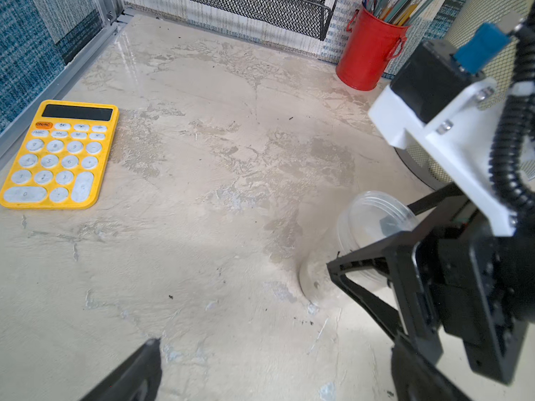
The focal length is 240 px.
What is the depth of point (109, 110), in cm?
30.1
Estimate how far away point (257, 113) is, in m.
0.365
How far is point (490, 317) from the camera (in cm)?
10.2
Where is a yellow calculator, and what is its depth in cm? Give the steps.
Pixel: (54, 177)
Edge pixels: (21, 146), (105, 168)
Size in pixels = √((105 - 21)² + (168 - 146)²) = 87 px
Real size ≈ 9.3 cm
Distance = focal length × real size / size in pixels = 240 × 9.3 / 87 = 25.7 cm
